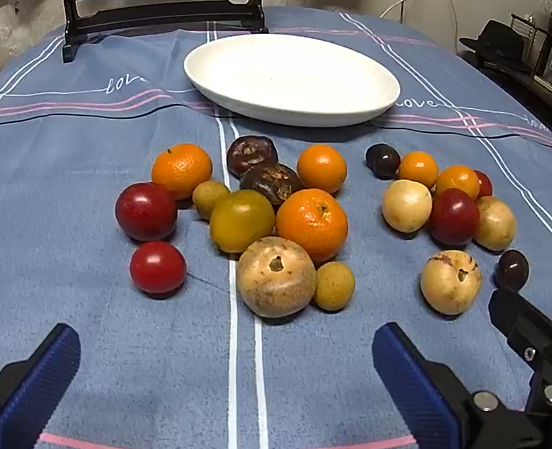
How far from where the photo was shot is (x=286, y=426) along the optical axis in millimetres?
147

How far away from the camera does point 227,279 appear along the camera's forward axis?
0.214 m

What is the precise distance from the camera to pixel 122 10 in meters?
0.520

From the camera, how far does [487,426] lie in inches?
2.34

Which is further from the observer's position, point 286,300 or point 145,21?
point 145,21

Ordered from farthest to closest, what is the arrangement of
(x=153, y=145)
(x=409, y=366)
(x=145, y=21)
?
1. (x=145, y=21)
2. (x=153, y=145)
3. (x=409, y=366)

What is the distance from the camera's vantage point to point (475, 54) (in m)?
1.196

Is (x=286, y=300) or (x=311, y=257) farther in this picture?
(x=311, y=257)

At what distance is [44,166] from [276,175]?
8.21 inches

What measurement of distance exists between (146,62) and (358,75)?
0.967 ft

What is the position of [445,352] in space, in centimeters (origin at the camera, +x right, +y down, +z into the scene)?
(10.3, 7.4, 18.7)

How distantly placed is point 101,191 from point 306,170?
0.160m

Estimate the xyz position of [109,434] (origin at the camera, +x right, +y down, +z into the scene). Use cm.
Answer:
(-7.2, 9.6, 13.0)

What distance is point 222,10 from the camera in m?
0.571

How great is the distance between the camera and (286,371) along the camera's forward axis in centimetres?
17.4

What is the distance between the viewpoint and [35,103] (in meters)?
0.349

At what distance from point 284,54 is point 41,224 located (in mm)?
403

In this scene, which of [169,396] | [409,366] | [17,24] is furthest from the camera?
[17,24]

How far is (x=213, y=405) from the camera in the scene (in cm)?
15.2

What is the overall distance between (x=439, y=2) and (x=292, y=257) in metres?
1.504

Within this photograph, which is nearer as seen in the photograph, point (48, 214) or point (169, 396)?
point (169, 396)

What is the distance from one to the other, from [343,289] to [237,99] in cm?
20.3

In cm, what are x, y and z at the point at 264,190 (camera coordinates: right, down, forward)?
(-0.8, -2.3, 24.3)
